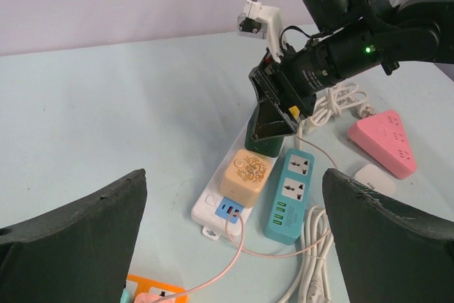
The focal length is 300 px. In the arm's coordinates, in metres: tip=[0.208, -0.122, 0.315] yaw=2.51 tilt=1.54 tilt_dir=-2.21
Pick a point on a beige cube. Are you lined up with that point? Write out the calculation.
Beige cube: at (248, 170)
Going straight down, the gripper lands at: (208, 301)
Gap right in the picture ≈ 0.045 m
Gap up in the picture ≈ 0.149 m
Picture right, in the arm's axes = (cos(yaw), sin(yaw)) = (cos(2.51), sin(2.51)) = (-0.807, 0.590)
Picture up, in the arm's axes = (-sin(yaw), cos(yaw)) = (-0.590, -0.807)
Move = gap right × picture right + gap up × picture up = 0.045 × (-0.807, 0.590) + 0.149 × (-0.590, -0.807) = (-0.124, -0.094) m
New position = tip + move = (0.208, -0.122) + (-0.124, -0.094) = (0.084, -0.216) m
Length of the move = √((-0.124)² + (-0.094)²) = 0.156 m
Lined up (within 0.02 m)? 0.156 ≥ 0.02, so no
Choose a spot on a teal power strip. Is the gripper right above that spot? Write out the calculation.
Teal power strip: at (289, 206)
Going straight down, the gripper lands at: (208, 301)
Gap right in the picture ≈ 0.116 m
Gap up in the picture ≈ 0.127 m
Picture right, in the arm's axes = (cos(yaw), sin(yaw)) = (cos(2.51), sin(2.51)) = (-0.807, 0.590)
Picture up, in the arm's axes = (-sin(yaw), cos(yaw)) = (-0.590, -0.807)
Move = gap right × picture right + gap up × picture up = 0.116 × (-0.807, 0.590) + 0.127 × (-0.590, -0.807) = (-0.169, -0.034) m
New position = tip + move = (0.208, -0.122) + (-0.169, -0.034) = (0.039, -0.156) m
Length of the move = √((-0.169)² + (-0.034)²) = 0.172 m
Lined up (within 0.02 m)? 0.172 ≥ 0.02, so no
